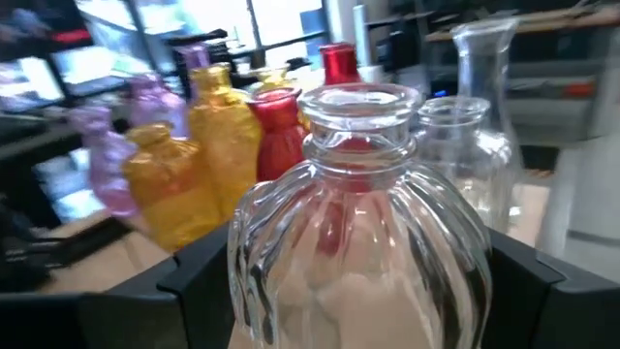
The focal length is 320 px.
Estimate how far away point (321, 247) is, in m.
0.061
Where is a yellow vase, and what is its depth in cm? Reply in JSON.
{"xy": [165, 170], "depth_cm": 23.3}
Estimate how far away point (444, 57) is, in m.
2.922
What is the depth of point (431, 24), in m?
3.152
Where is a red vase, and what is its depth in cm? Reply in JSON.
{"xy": [339, 58], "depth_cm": 23.9}
